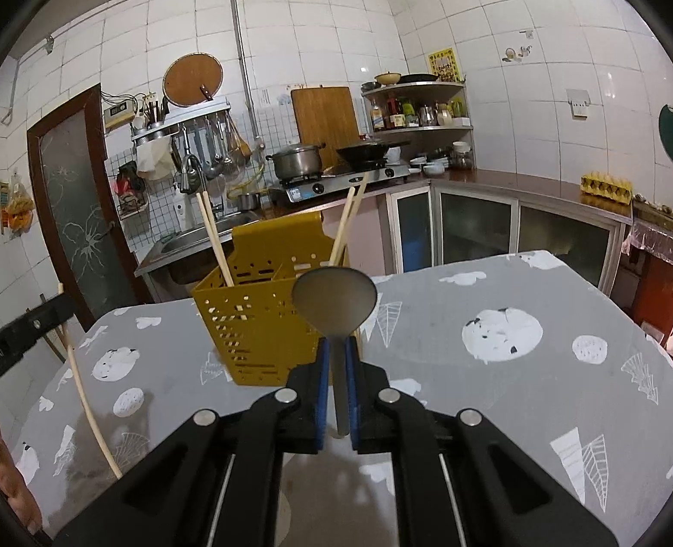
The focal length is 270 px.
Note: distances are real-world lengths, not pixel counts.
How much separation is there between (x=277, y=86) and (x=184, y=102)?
58.3 cm

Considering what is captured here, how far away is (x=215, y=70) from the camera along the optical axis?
1107 mm

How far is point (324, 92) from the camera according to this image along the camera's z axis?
57.46 inches

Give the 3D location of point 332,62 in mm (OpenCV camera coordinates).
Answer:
(-29, -1470, 1420)

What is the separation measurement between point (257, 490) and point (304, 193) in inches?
46.22

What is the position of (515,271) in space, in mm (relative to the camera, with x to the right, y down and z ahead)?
(304, -3, 378)

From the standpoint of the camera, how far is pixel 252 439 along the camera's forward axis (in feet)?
0.174

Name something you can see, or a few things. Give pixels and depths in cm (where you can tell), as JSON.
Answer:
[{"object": "gold perforated utensil holder", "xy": [257, 328], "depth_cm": 24.2}, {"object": "metal spoon", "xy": [333, 300]}]

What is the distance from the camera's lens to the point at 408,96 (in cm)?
155.8

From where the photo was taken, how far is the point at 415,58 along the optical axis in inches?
61.21

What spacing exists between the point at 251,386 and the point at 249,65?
1.744 m

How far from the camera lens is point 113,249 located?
1.190 meters

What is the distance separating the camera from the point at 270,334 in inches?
9.59

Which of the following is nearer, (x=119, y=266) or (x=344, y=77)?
(x=119, y=266)

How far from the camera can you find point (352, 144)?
1.336m

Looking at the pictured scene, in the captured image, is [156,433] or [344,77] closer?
[156,433]

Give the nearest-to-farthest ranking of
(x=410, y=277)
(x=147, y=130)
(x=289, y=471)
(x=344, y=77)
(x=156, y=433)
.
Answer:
(x=289, y=471), (x=156, y=433), (x=410, y=277), (x=147, y=130), (x=344, y=77)

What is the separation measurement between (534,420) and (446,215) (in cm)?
138.7
